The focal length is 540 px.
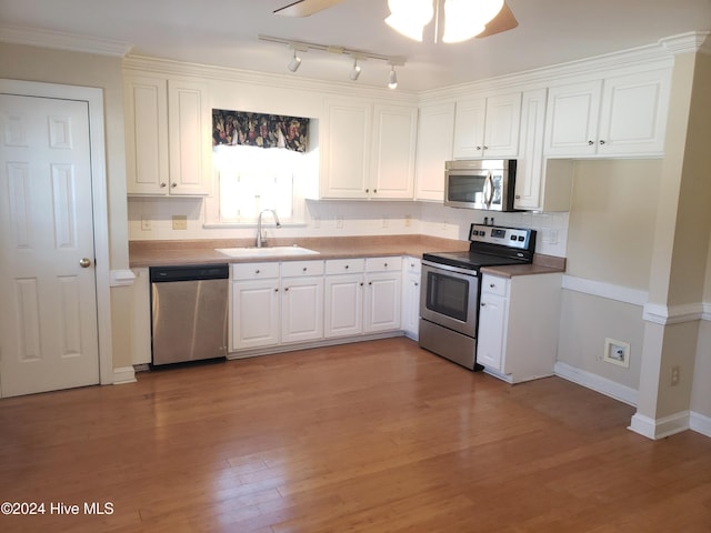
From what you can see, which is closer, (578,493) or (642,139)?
(578,493)

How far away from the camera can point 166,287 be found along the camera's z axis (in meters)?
4.11

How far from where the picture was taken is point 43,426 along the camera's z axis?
10.7ft

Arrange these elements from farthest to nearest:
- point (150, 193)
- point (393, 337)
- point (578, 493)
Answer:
point (393, 337) > point (150, 193) > point (578, 493)

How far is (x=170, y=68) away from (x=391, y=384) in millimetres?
2974

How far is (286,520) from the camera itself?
8.04 feet

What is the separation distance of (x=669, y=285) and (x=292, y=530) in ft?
8.46

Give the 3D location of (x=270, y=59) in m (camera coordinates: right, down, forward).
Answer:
(-0.63, -1.55, 4.05)

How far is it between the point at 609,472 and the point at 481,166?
255 centimetres

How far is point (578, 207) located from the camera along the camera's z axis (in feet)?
13.8

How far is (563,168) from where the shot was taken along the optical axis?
418 cm

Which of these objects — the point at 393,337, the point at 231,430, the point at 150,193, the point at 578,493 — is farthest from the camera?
the point at 393,337

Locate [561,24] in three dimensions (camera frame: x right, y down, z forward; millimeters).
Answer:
(1134, -1329, 2980)

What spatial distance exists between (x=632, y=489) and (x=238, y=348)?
2988 millimetres

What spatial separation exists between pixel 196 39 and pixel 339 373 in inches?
103

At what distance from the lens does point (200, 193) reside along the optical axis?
14.6 ft

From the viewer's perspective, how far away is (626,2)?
2.60 metres

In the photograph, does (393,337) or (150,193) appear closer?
(150,193)

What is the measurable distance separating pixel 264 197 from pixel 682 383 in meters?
3.65

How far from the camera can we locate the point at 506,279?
4078 millimetres

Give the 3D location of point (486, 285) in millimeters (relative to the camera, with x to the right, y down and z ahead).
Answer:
(1026, 153, 4258)

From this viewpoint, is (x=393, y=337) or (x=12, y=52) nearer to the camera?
(x=12, y=52)

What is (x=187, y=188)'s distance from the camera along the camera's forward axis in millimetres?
4383
